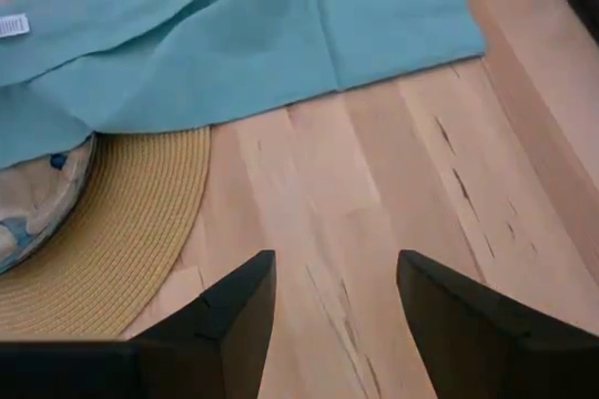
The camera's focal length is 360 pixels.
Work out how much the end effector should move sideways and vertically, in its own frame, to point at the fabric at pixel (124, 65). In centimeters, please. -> 16.5 centimeters left; 5.7 centimeters up.
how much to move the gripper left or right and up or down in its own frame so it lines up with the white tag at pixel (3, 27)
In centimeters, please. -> 27.7 centimeters left; 9.0 centimeters up.
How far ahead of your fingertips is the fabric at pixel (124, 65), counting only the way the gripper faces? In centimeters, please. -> About 23.4 centimeters.
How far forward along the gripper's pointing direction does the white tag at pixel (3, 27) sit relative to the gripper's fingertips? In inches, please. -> About 10.1 inches.
